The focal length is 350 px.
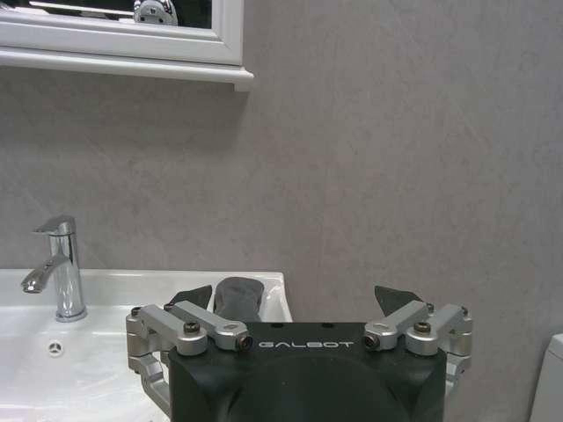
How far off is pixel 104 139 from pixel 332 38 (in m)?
0.474

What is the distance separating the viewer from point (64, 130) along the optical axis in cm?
63.1

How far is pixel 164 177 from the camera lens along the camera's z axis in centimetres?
66.9

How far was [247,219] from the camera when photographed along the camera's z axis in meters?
0.705

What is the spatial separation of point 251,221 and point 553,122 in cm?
68.9

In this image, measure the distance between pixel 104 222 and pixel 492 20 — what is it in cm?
87.0

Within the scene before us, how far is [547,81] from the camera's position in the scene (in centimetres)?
71.9

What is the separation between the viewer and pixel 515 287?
0.811 meters

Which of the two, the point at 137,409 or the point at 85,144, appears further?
the point at 85,144

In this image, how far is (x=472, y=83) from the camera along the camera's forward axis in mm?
702

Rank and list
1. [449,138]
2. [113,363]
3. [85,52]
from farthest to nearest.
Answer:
[449,138], [113,363], [85,52]

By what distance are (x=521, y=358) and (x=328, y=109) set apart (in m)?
0.787

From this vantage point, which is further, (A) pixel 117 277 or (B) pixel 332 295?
(B) pixel 332 295

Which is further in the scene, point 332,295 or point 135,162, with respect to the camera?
point 332,295

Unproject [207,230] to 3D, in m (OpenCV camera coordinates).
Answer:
(-0.142, 0.037, 0.700)

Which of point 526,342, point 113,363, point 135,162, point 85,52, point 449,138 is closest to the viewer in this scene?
point 85,52

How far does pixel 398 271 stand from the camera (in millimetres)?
769

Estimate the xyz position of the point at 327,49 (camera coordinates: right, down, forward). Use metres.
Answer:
(0.098, -0.314, 0.657)

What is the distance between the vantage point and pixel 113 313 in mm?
658

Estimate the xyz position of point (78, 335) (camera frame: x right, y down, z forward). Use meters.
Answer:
(-0.344, 0.213, 0.591)

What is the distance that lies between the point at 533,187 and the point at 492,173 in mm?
110

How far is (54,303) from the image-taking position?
2.164ft

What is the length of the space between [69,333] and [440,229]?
0.763m
